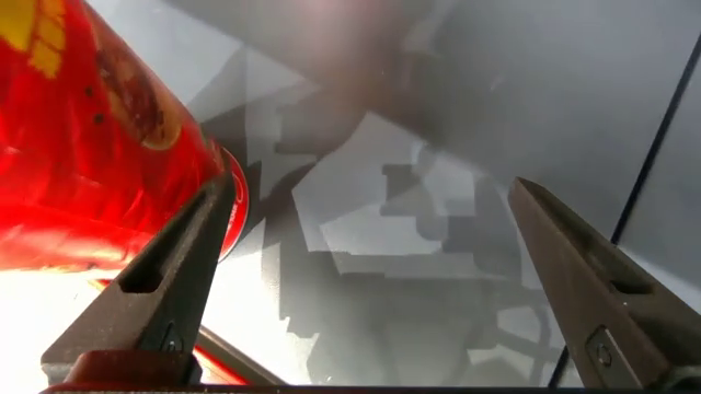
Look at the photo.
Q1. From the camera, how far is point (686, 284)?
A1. Around 15.0 cm.

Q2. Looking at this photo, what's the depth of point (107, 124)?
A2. That's 7.3 cm.

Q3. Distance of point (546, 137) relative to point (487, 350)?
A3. Roughly 10.1 cm.

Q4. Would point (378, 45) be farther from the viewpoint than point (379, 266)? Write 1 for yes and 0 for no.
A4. 1

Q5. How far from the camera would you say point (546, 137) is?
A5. I'd estimate 17.0 cm.

